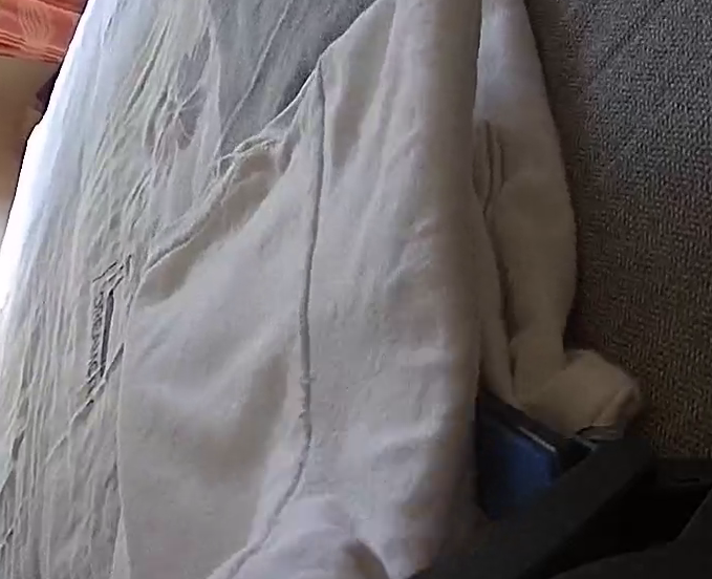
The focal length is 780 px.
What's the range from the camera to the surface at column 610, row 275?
I'd estimate 13.0 cm.
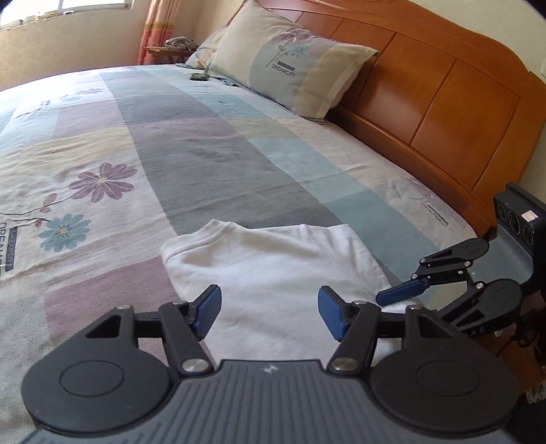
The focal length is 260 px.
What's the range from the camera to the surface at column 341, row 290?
I'd estimate 24.3 cm.
